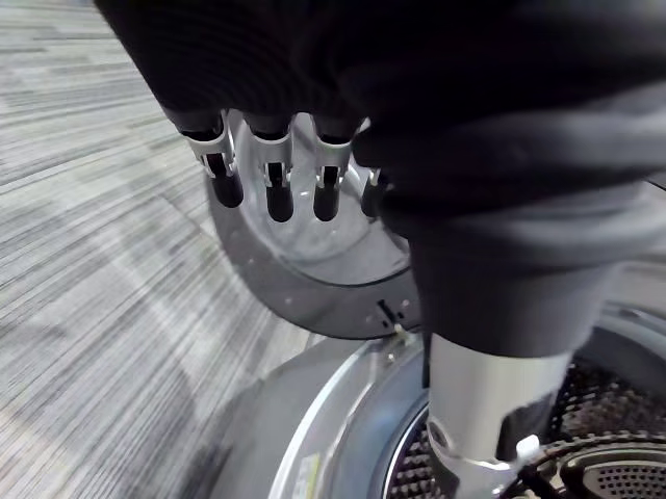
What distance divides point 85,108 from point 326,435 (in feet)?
2.58

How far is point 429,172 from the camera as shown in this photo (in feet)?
0.18

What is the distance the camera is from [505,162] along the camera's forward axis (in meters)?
0.05

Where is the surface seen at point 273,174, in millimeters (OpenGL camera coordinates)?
(-35, 43, -160)

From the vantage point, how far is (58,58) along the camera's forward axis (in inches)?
26.38

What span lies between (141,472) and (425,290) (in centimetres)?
53.2

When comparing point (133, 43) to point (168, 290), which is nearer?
point (133, 43)

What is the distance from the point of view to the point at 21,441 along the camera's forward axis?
0.36 m

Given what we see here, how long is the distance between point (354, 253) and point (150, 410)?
0.39 metres

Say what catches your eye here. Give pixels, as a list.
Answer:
- perforated drum (593, 457)

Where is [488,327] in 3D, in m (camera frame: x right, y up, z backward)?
(0.029, -0.014, -0.063)

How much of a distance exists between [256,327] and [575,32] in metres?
0.69

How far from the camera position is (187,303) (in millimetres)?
590

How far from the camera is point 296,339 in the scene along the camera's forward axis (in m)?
0.73

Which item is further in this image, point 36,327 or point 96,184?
point 96,184

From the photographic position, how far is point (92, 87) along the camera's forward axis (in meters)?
0.70

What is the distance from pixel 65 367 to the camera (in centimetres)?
42.1
